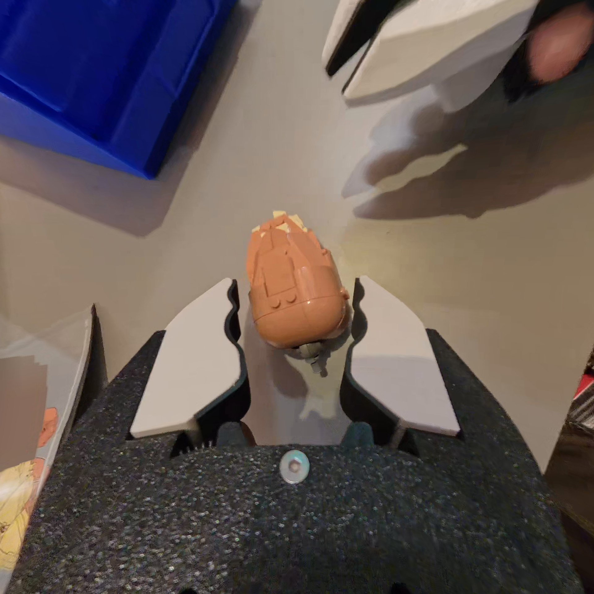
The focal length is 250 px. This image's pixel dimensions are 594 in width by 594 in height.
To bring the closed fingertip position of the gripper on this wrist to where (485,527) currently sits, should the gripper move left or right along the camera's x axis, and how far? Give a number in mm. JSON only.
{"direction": "right", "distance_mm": 33}

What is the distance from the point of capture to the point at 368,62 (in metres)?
0.09

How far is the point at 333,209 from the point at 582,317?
0.480ft

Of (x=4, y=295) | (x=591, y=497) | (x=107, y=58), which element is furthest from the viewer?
(x=4, y=295)

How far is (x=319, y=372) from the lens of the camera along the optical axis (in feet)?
0.51

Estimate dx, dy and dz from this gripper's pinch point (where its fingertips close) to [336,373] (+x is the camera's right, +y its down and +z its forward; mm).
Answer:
(25, 56, 8)

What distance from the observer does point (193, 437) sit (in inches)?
2.48

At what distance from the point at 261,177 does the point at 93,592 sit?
0.20m

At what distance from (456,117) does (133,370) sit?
22.0cm

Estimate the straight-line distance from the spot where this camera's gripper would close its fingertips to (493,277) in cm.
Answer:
11.2

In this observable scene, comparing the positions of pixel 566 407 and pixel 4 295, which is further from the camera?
pixel 4 295

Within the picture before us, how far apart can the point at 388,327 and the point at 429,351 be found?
0.051 feet

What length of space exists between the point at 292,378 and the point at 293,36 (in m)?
0.26

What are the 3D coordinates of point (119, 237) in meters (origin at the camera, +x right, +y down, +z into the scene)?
(-0.148, -0.049, 0.207)

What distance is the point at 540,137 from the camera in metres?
0.15

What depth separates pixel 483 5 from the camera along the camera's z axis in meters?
0.07

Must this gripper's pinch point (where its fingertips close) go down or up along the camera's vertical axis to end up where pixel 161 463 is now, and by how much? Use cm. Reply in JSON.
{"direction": "down", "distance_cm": 4.5}

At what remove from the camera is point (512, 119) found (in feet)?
0.49

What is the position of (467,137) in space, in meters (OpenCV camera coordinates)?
(0.106, -0.099, 0.155)

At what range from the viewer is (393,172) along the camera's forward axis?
0.16 metres

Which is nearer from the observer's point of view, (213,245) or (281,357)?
(281,357)

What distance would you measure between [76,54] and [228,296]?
0.483 feet

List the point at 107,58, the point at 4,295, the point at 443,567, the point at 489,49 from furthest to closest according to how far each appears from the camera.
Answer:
the point at 4,295 > the point at 107,58 > the point at 489,49 > the point at 443,567

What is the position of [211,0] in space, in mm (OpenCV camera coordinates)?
(-61, -212, 178)

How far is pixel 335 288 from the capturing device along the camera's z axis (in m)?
0.12

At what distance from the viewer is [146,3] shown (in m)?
0.15

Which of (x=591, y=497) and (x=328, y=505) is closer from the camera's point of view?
(x=328, y=505)
